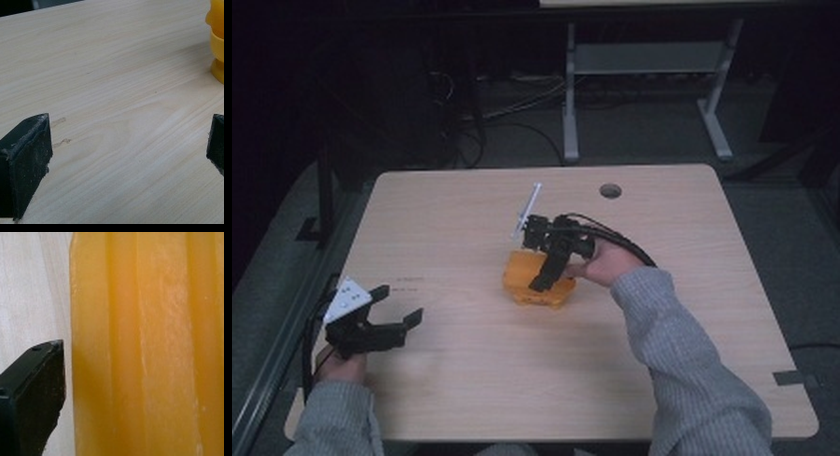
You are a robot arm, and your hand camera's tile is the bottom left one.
| measured depth of the ribbed toy at column 164, row 355 | 101 millimeters. |
| pixel column 0, row 372 camera depth | 188 millimeters. |
| pixel column 10, row 336 vs pixel column 120, row 329 depth delta | 85 millimeters. |
| pixel column 8, row 258 farther than pixel column 110, row 323 by | 86 millimeters. |
| range to pixel column 80, row 370 | 98 millimeters. |
